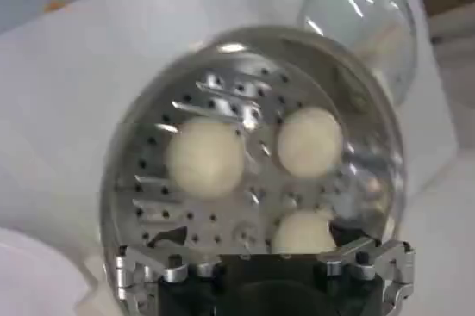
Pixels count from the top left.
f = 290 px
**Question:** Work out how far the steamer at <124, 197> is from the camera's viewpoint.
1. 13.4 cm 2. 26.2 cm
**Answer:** 2

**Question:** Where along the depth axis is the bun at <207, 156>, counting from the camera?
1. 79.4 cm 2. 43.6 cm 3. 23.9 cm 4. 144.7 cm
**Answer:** 3

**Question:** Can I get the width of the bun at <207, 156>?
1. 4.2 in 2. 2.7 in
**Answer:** 2

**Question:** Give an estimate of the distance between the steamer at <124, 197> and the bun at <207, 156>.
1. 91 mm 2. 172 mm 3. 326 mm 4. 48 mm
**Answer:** 1

